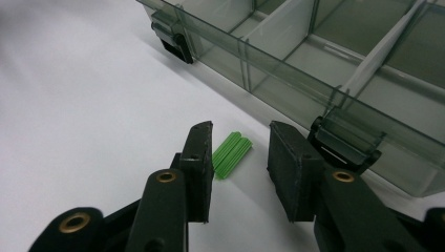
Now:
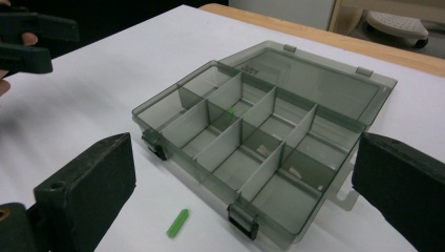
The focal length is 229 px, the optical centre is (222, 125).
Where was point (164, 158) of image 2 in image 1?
[189, 58]
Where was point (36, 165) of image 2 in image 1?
[15, 81]
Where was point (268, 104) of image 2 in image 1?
out of view
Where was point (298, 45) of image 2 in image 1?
out of view
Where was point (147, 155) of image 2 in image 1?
[163, 59]
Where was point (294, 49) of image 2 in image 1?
out of view
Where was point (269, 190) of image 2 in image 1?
[368, 100]
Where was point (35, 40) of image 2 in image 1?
out of view
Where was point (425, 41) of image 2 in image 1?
out of view
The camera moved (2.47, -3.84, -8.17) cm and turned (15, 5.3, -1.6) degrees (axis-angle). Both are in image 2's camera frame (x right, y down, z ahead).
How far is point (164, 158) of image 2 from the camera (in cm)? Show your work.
Same point in image 1: (189, 58)
Lens distortion: small
With the camera's turn undone = (189, 58) rotated by (-15, -5.3, 1.6) degrees = (170, 118)
Disparity in y = 118 - 158 = -40 px
Pixels from centre = 118 - 125 = -7 px
Depth = (focal length × move down - pixels from centre × move ahead) / disparity = (229 × (-3.84) - (-7) × (-8.17)) / (-40) = (-879.36 - 57.19) / (-40) = -936.55 / (-40) = 23.4 cm
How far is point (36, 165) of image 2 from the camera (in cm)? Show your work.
Same point in image 1: (15, 81)
Lens distortion: small
With the camera's turn undone = (15, 81) rotated by (-15, -5.3, 1.6) degrees = (-22, 134)
Disparity in x = -22 - 36 = -58 px
Pixels from centre = -22 - 222 = -244 px
Depth = (focal length × move right - pixels from centre × move ahead) / disparity = (229 × 2.47 - (-244) × (-8.17)) / (-58) = (565.63 - 1993.48) / (-58) = -1427.85 / (-58) = 24.6 cm
